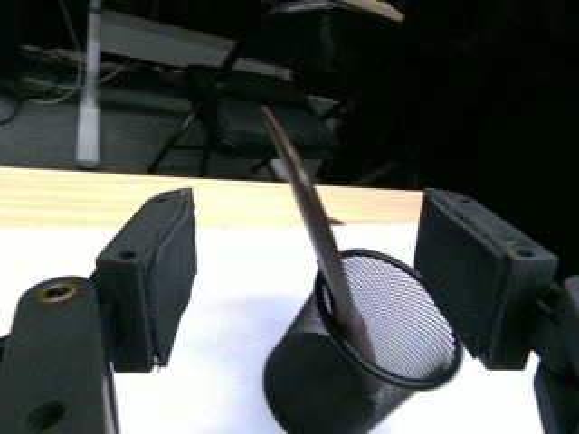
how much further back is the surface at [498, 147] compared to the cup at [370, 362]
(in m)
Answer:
1.06 m
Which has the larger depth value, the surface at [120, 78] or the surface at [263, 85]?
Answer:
the surface at [120, 78]
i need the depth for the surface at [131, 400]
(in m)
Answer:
0.23 m
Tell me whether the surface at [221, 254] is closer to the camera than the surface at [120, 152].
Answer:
yes
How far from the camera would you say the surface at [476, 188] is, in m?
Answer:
1.32 m
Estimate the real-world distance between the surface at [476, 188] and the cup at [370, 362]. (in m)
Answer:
1.28 m
